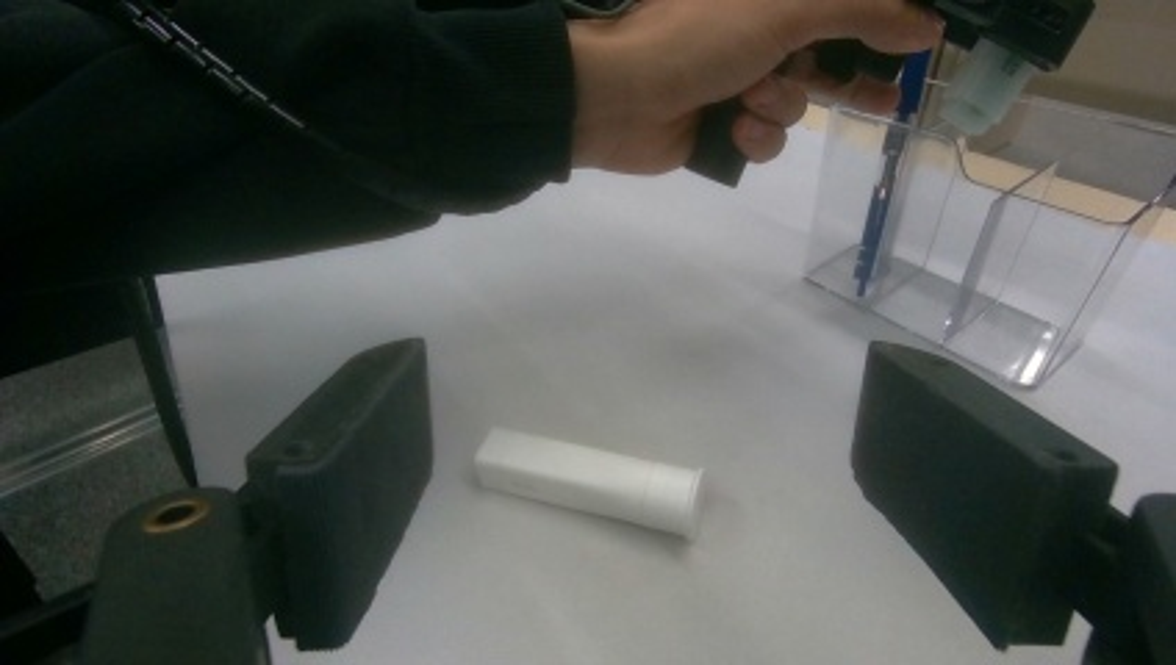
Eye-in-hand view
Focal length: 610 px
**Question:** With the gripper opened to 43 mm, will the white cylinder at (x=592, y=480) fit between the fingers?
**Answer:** yes

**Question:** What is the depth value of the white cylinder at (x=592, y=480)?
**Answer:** The z-distance from the camera to the white cylinder at (x=592, y=480) is 8.8 in.

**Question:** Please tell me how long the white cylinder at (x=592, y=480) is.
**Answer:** The estimated length of the white cylinder at (x=592, y=480) is 3.5 in.

